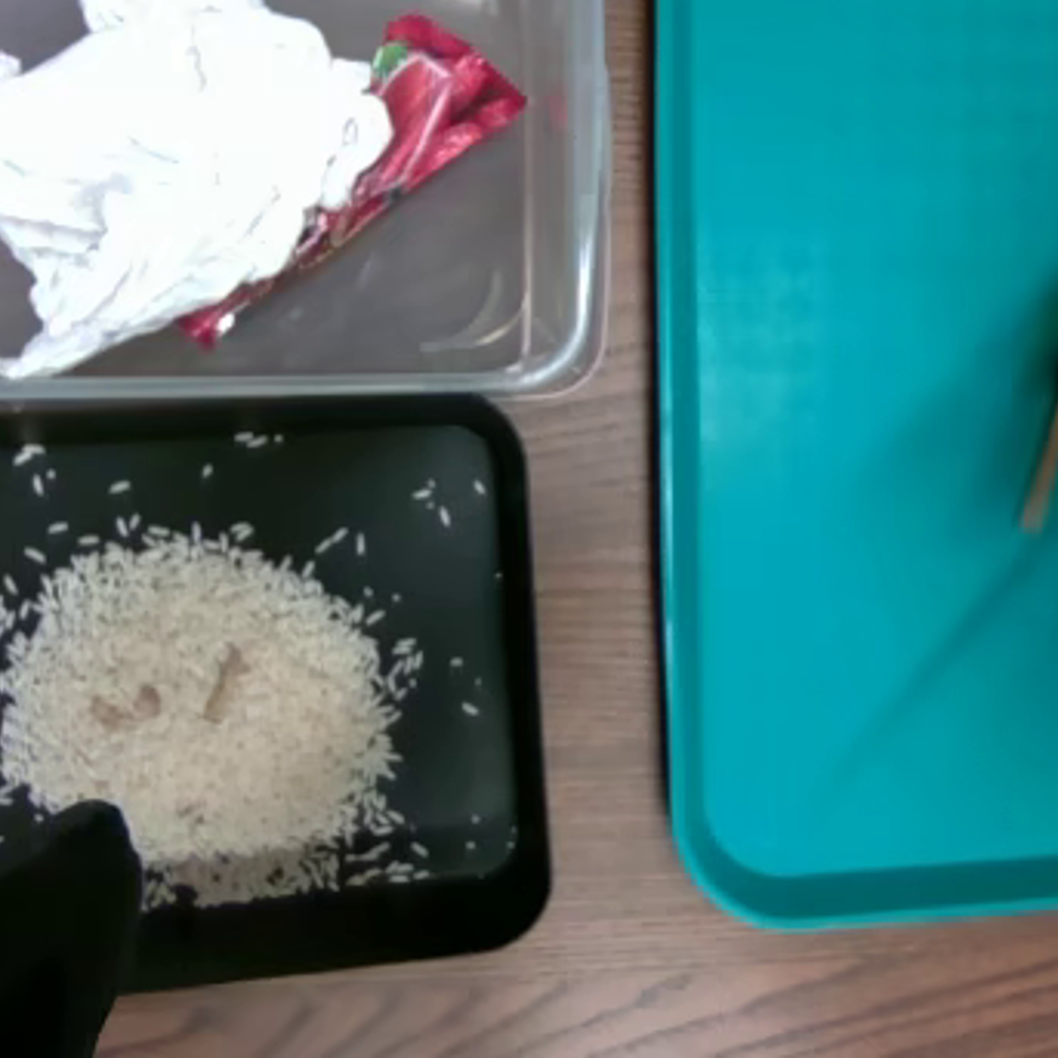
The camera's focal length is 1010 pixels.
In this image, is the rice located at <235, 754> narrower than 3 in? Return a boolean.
false
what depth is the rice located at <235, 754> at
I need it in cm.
35.4
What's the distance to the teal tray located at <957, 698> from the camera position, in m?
0.389
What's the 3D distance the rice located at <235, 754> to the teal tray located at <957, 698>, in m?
0.270
